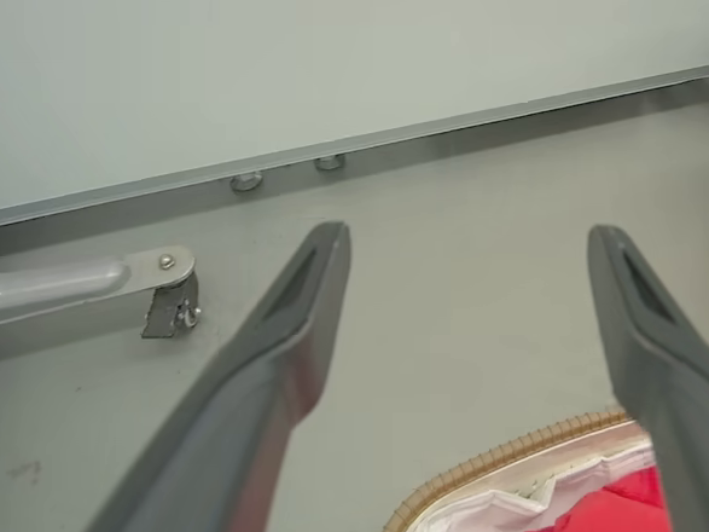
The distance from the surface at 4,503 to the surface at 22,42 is 38 cm.
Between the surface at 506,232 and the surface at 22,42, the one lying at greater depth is the surface at 506,232.
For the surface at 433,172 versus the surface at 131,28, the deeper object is the surface at 433,172.
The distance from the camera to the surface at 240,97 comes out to 59 cm.
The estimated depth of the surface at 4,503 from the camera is 53 cm.
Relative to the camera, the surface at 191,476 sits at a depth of 7 cm.
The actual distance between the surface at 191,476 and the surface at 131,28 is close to 54 cm.
